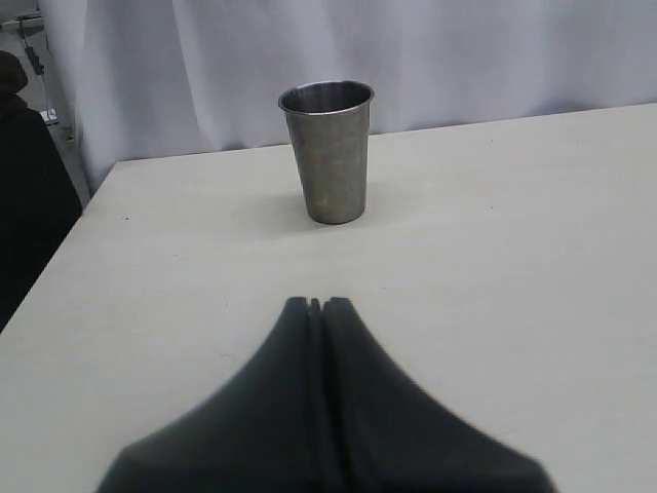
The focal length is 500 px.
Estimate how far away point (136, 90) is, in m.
0.639
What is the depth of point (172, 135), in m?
0.677
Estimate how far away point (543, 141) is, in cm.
62.2
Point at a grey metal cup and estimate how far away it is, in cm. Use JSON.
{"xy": [332, 122], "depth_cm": 43.3}
